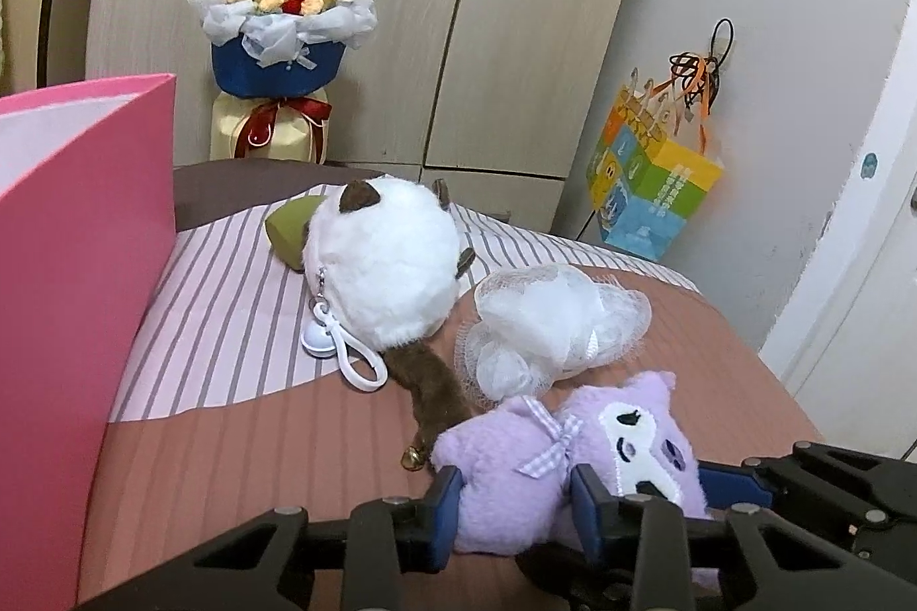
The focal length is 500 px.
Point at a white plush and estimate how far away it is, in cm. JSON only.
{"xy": [390, 255], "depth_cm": 20.0}
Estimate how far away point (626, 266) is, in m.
0.40
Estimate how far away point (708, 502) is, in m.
0.18
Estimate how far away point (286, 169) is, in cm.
38.9
